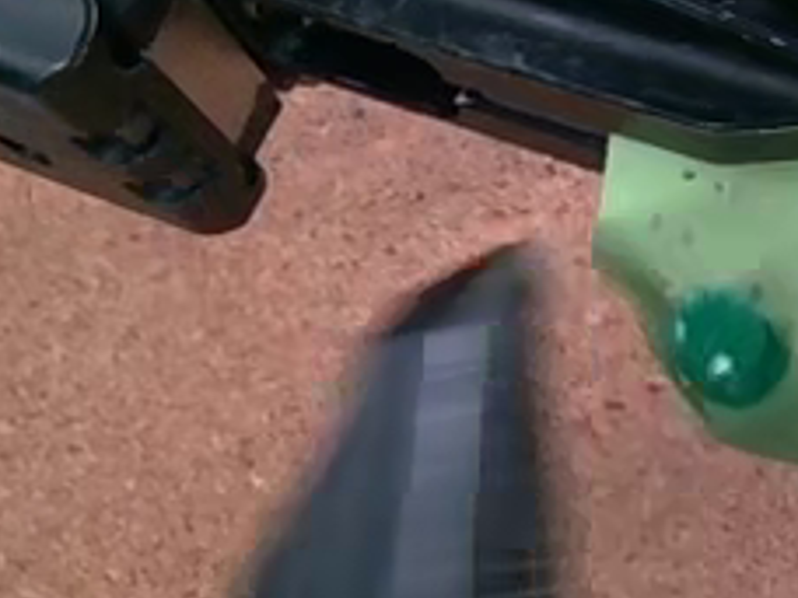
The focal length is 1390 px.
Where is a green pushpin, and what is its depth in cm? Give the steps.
Pixel: (726, 351)
Edge pixels: (670, 347), (789, 347)
Size in pixels = 789 - 670 = 119 px
Actual size ≈ 1.0 cm
Distance from the camera = focal length · actual size / size in pixels = 1390 · 1.0 / 119 = 11.7 cm
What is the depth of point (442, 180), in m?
0.253
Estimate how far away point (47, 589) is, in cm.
20.0
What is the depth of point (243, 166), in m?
0.130
